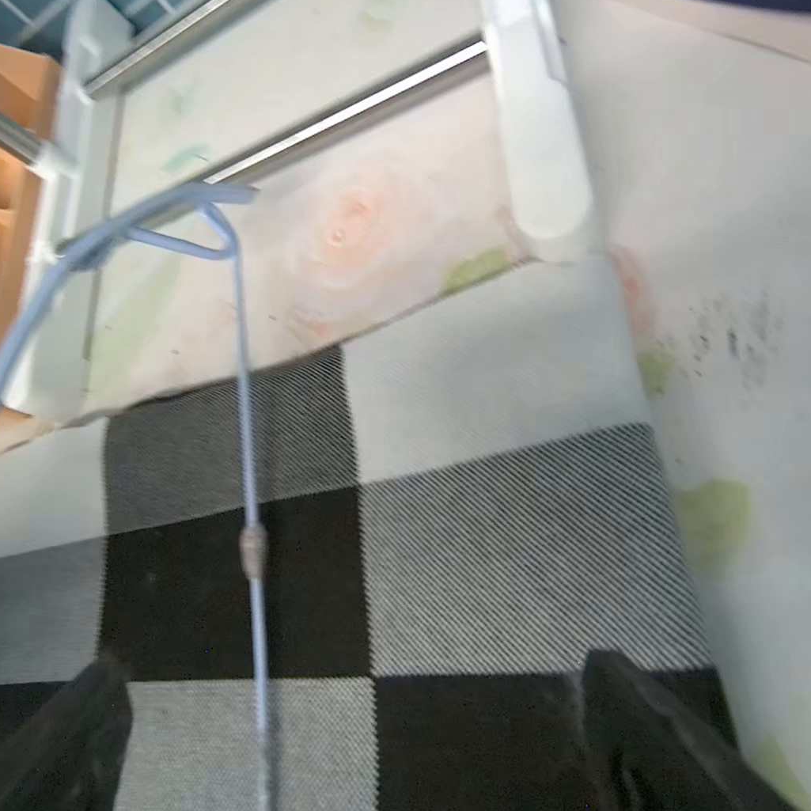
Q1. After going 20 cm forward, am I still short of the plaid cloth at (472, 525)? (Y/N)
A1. N.

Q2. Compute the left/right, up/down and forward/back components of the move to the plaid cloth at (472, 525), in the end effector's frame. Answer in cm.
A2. Right by 5.4 cm, down by 6.5 cm, forward by 11.1 cm.

